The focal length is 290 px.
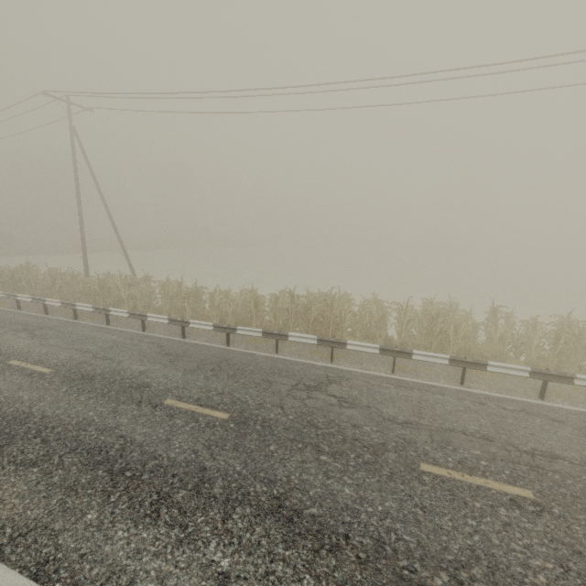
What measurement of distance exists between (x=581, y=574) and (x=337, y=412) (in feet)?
14.0

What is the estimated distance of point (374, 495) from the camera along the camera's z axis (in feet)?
16.0

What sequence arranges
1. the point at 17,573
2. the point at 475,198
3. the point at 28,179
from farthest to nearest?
1. the point at 475,198
2. the point at 28,179
3. the point at 17,573

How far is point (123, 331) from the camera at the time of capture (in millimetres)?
11961

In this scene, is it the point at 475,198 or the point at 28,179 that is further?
the point at 475,198

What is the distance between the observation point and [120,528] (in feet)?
14.1

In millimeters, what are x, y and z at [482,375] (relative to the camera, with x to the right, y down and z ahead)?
(6125, 2685, 9492)

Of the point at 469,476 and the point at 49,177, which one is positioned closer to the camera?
the point at 469,476

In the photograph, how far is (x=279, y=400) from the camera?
7438 millimetres

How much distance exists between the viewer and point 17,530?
168 inches

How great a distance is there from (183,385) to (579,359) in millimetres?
13036

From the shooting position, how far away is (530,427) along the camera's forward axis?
22.2ft

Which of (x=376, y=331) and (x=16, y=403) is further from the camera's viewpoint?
(x=376, y=331)

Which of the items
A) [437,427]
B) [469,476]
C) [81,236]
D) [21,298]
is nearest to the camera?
[469,476]

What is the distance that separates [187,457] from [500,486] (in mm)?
5646

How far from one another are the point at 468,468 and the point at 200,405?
581cm

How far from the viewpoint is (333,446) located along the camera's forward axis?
5.93 m

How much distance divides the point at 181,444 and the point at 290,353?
538 centimetres

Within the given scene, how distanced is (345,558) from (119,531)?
326 cm

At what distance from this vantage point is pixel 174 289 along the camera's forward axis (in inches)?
560
